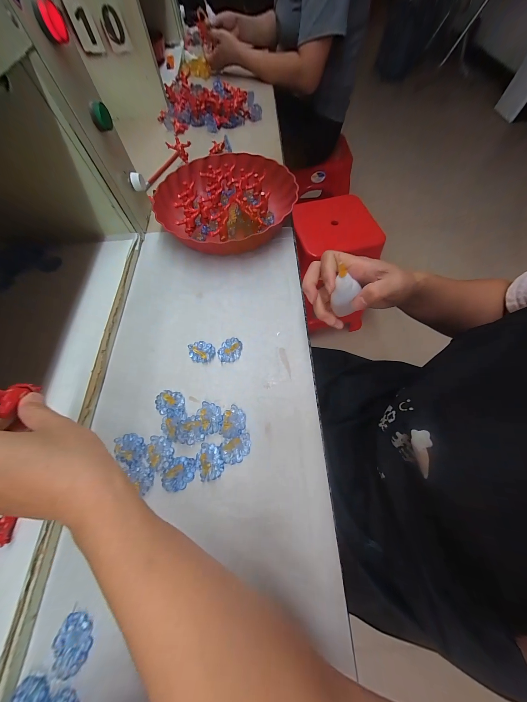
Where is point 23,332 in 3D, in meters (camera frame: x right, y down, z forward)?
(-0.382, -0.030, 0.359)

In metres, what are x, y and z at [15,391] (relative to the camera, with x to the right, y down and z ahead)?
(-0.198, 0.033, 0.180)

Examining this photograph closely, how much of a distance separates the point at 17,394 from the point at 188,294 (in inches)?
9.14

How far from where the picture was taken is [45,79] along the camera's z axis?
0.772ft

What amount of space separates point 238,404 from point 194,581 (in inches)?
6.21

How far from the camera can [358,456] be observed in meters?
0.32

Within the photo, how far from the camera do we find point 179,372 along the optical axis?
0.30 metres

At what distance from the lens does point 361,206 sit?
81.0 cm

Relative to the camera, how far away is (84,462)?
0.492 feet

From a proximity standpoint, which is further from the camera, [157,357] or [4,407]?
[157,357]

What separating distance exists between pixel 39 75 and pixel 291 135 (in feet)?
2.67

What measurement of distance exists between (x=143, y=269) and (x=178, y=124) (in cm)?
44.9

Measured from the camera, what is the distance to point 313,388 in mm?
287

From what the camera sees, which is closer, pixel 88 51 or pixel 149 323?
pixel 149 323

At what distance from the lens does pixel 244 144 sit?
1.947ft

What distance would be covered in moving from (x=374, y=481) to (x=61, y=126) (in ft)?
1.88

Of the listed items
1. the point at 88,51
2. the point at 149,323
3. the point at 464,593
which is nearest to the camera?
the point at 464,593

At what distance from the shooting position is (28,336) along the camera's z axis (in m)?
0.36

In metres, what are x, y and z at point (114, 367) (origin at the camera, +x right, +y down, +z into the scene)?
(-0.206, 0.023, 0.313)

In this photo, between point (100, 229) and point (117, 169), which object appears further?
point (100, 229)

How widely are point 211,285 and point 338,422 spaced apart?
0.29 meters

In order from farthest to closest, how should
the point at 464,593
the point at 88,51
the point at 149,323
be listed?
the point at 88,51
the point at 149,323
the point at 464,593

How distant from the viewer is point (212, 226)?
410mm
